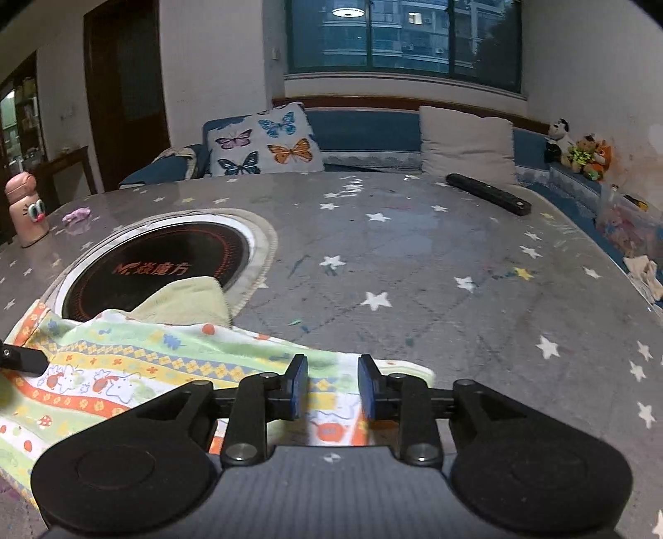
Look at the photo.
Q1. Quick one: depth of the garment @ (165, 365) in inches?
A1. approximately 6.4 inches

Q2. Checking: how far is the garment @ (165, 365) from the spot at pixel (467, 51) in inches?
A2. approximately 116.0 inches

Q3. Which is the more distant of the star-printed tablecloth @ (456, 248) and the spot at pixel (501, 101)?
A3. the spot at pixel (501, 101)

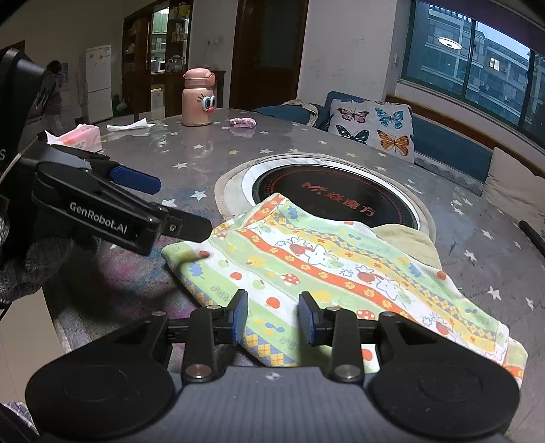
Q4. Quick one: depth of the tissue pack @ (80, 136) in inches?
A4. approximately 14.3 inches

Q5. Checking: how far is the tissue pack @ (80, 136) from the spot at pixel (244, 80) in inches?
A5. approximately 101.3 inches

Q6. Which is the more distant of the spot at pixel (415, 336) and the spot at pixel (244, 80)?
A6. the spot at pixel (244, 80)

